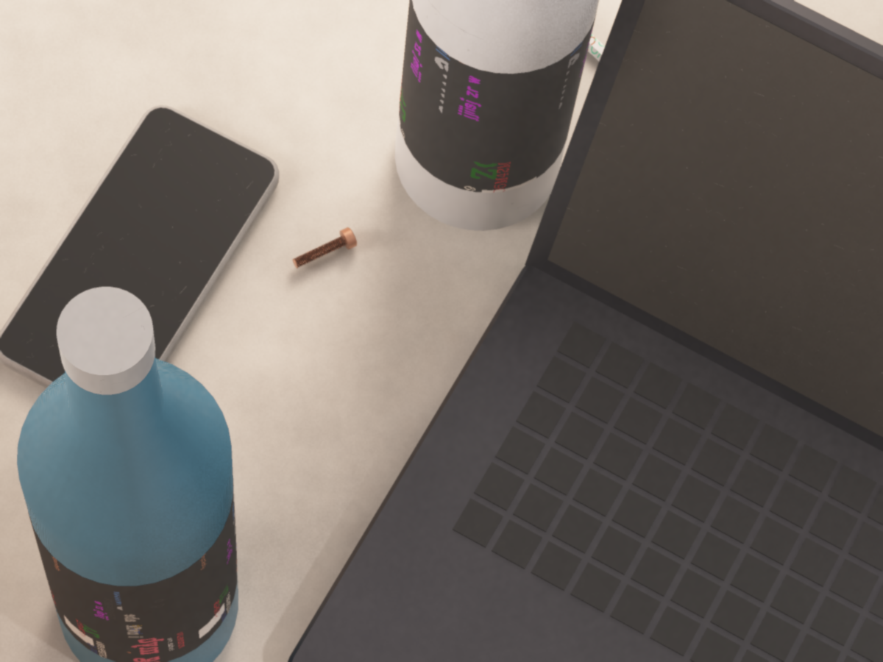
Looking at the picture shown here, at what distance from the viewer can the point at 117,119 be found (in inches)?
45.80

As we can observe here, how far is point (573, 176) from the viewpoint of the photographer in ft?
3.560

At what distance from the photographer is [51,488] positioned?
88.1 cm

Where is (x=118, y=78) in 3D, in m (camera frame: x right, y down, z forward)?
(-0.148, -0.116, 1.171)

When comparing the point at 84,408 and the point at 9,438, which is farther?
the point at 9,438

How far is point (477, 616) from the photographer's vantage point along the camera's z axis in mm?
1072

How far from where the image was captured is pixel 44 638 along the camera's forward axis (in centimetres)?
106.9

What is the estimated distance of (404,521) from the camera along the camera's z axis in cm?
108.6

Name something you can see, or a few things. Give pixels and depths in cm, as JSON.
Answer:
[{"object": "bottle", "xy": [130, 493], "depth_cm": 87.0}]

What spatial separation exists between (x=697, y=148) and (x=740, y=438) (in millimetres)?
141

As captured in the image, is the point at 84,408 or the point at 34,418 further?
the point at 34,418

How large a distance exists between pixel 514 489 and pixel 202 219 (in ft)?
0.612

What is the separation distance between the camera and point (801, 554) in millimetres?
1090

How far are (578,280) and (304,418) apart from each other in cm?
13.6

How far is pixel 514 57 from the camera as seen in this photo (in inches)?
39.45

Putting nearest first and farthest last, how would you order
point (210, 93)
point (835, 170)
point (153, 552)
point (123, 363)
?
point (123, 363) → point (153, 552) → point (835, 170) → point (210, 93)

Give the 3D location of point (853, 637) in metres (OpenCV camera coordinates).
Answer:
(0.174, 0.129, 1.078)

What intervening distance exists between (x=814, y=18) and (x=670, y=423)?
0.214 meters
